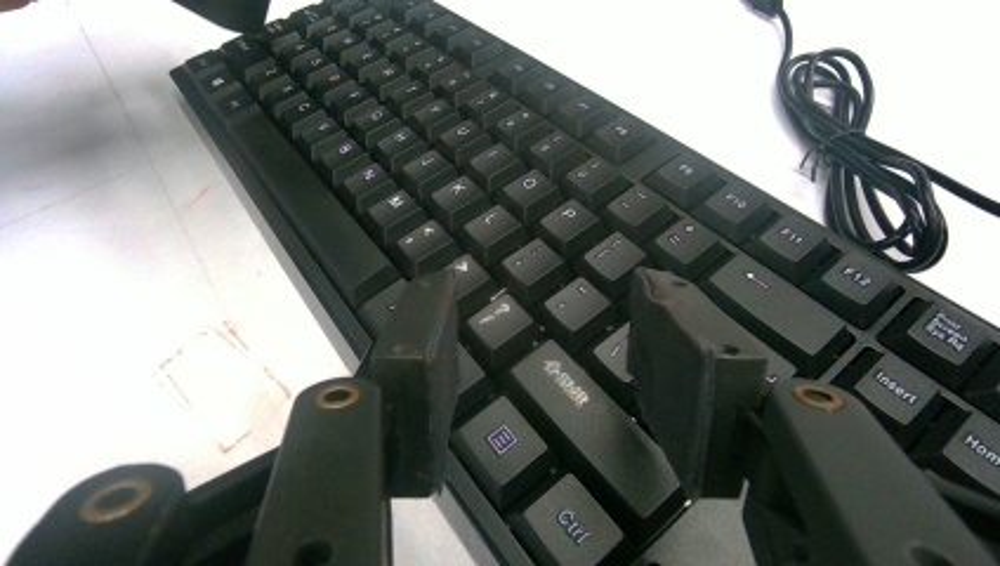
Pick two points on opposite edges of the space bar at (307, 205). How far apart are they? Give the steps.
Actual span ≈ 1.7 cm
Edges: (288, 220), (328, 191)
Span in pixels = √((328 - 288)² + (220 - 191)²) = 49 px
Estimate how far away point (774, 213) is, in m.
0.152
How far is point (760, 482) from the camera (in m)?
0.068
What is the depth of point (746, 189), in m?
0.155
